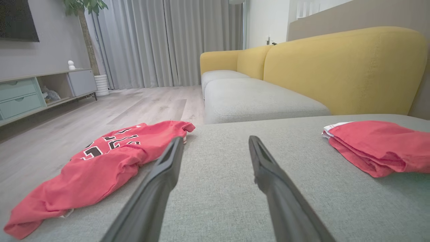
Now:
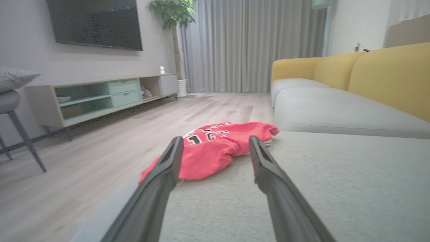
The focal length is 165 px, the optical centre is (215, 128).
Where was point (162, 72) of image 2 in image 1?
[72, 67]
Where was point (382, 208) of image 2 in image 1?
hidden
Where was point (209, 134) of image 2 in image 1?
[112, 143]
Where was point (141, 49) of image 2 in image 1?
[36, 39]
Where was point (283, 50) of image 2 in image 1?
[208, 43]
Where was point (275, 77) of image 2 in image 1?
[204, 70]
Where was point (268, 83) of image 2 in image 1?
[199, 75]
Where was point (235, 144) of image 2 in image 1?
[139, 151]
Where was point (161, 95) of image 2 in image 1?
[74, 96]
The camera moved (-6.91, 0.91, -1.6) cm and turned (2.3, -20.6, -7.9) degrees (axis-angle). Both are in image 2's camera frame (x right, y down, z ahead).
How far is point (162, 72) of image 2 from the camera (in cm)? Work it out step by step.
Match in image 1: (72, 67)
Lens distortion: too large to triangulate
Estimated depth: about 302.2 cm
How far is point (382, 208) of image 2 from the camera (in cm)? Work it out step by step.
Match in image 1: hidden, so can't triangulate
Estimated depth: about 20.6 cm
